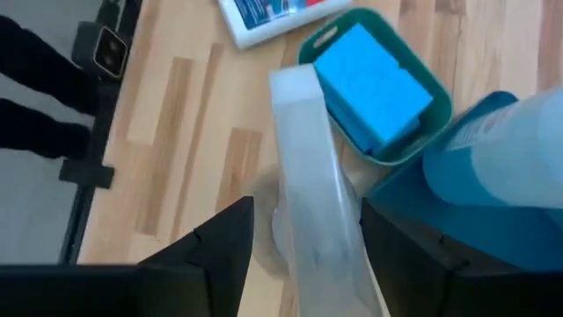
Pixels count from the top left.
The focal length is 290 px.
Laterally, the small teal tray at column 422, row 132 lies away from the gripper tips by 14 centimeters right.
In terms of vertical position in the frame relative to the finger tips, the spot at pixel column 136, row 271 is further down.
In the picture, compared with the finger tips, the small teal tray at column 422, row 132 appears higher.
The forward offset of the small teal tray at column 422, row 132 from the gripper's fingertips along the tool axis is 21 centimeters.
